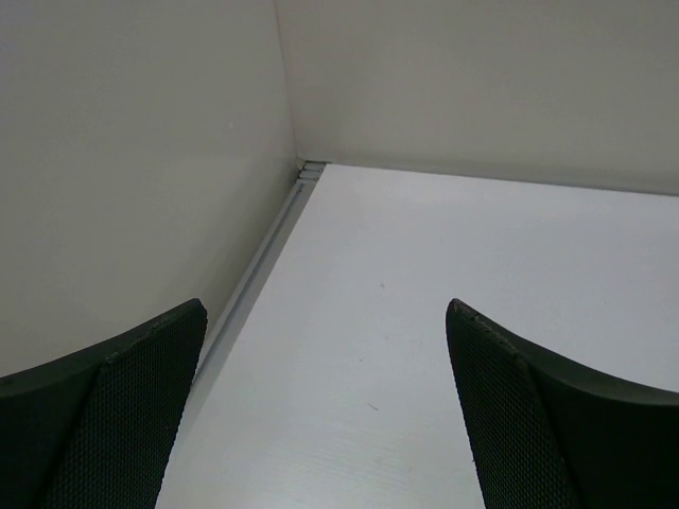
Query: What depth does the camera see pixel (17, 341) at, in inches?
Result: 11.7
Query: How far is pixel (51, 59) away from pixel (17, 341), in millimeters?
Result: 202
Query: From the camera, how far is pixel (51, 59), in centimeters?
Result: 29.1
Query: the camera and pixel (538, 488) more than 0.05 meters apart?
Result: yep
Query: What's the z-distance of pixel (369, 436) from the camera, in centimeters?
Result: 40.3
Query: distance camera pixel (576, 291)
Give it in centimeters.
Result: 52.1
